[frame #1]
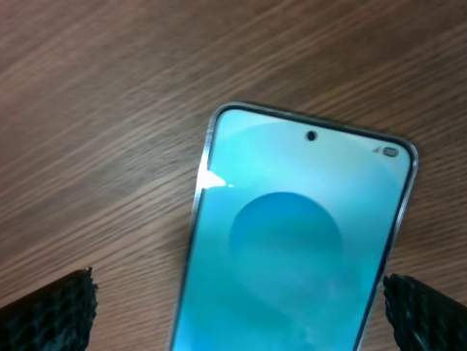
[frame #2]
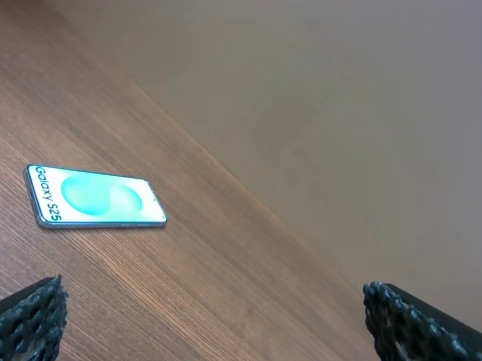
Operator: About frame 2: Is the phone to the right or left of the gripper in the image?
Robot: left
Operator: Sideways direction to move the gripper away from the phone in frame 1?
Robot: left
